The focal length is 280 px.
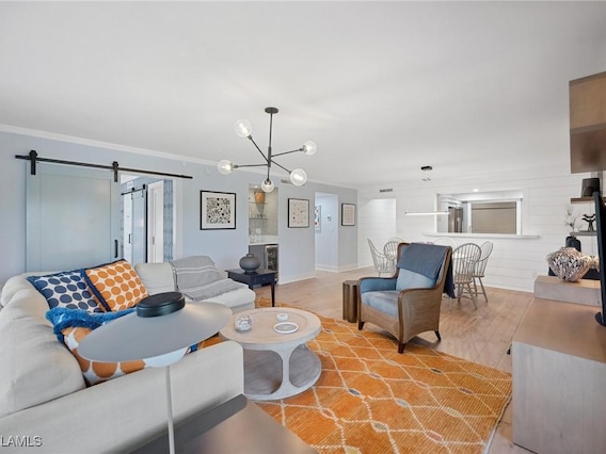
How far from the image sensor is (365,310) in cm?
315

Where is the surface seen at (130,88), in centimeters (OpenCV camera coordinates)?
(-135, -109, 225)

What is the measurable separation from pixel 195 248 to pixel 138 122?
2.17 m

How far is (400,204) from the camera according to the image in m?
6.92

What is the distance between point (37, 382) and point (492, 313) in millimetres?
4577

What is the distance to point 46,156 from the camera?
3385 mm

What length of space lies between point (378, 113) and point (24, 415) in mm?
2903

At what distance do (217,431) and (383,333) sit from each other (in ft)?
8.45

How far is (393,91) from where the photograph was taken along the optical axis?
223 centimetres

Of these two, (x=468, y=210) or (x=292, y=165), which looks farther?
(x=468, y=210)

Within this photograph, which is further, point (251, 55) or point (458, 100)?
point (458, 100)

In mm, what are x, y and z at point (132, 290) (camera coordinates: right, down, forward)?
(-1687, 631, 2845)

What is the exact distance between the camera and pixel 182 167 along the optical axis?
14.7 ft

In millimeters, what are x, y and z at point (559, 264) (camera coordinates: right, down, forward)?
(2126, 313, 2281)

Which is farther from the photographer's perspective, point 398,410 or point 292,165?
point 292,165

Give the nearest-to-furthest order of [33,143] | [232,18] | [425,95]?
[232,18] < [425,95] < [33,143]

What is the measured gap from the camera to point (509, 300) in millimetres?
4513

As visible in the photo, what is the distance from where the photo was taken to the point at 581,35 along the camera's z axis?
1.55 meters

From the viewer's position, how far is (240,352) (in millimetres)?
1325

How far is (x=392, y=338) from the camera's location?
3034mm

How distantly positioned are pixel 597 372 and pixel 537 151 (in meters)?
3.78

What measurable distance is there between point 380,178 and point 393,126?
11.5 ft

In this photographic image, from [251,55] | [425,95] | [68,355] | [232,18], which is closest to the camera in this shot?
[68,355]
